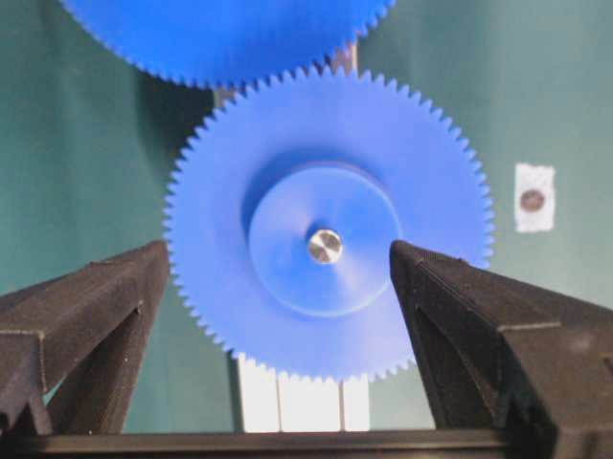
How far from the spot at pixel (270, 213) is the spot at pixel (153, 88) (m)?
0.108 m
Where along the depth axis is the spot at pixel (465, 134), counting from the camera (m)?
0.284 m
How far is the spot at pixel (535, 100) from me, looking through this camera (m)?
0.279 m
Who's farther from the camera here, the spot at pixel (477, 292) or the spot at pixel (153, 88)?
The spot at pixel (153, 88)
